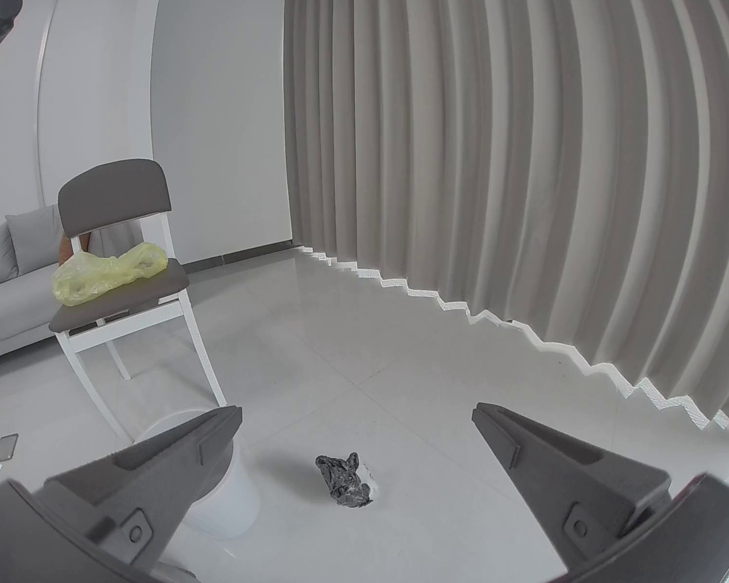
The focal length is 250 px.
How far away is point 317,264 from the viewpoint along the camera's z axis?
78.34 inches

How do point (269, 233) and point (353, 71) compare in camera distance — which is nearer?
point (353, 71)

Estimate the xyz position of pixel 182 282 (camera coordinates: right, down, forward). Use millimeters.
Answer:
(-456, -19, 544)

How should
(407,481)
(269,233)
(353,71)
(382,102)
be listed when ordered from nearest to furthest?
(407,481) → (382,102) → (353,71) → (269,233)

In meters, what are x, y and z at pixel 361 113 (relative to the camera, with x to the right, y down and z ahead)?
(-0.012, -1.094, 1.349)

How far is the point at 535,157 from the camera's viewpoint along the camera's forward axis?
789 millimetres

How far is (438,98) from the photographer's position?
1016 mm

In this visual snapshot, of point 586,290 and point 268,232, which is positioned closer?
point 586,290

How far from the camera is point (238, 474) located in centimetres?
34.9

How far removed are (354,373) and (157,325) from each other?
1.134 meters

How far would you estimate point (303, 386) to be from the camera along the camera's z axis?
82.5cm

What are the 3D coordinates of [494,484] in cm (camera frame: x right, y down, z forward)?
(32.5, 47.4, 49.1)

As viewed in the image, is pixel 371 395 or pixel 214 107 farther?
pixel 214 107

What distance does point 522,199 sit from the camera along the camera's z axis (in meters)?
0.888

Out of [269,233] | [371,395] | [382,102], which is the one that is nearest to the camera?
[371,395]

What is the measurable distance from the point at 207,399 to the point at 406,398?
2.204 ft

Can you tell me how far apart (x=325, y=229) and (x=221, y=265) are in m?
0.988

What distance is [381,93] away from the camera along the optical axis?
45.17 inches

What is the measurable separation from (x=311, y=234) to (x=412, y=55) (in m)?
1.543

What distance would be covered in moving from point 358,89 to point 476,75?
2.531 ft

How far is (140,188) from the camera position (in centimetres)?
62.6

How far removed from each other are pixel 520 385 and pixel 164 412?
4.052 feet

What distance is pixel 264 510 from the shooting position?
0.445m
